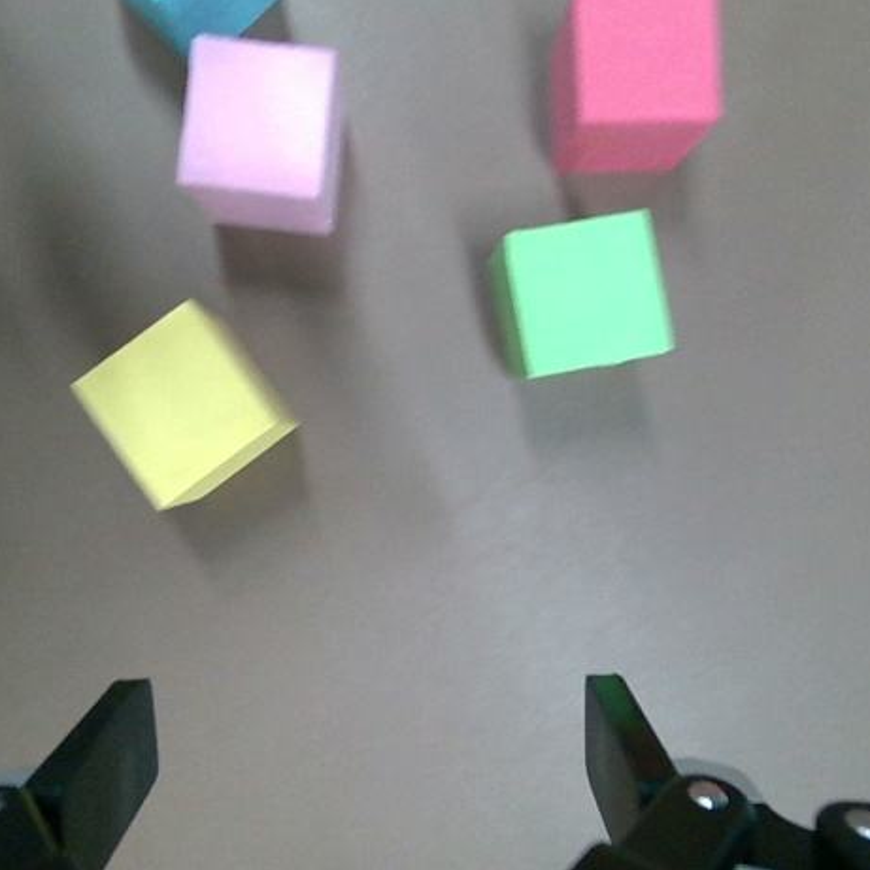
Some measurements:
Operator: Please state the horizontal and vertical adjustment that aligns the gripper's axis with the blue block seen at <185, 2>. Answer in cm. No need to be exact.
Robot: left 9 cm; up 22 cm
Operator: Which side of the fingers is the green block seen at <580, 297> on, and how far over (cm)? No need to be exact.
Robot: right 8 cm
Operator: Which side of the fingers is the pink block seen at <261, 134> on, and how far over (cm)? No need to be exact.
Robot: left 5 cm
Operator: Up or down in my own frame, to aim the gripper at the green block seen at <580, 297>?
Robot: up
